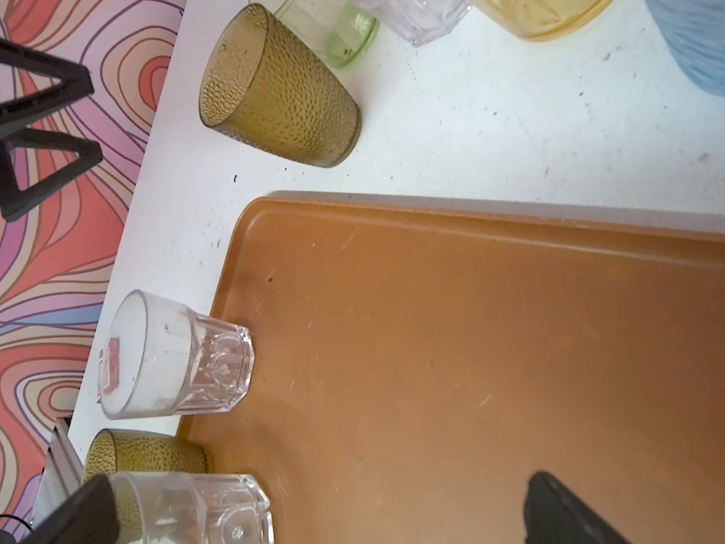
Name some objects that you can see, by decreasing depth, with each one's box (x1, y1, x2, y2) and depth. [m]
1. amber textured cup: [84, 429, 211, 481], 0.298 m
2. clear plastic cup: [98, 291, 254, 419], 0.277 m
3. amber textured cup: [199, 4, 361, 167], 0.245 m

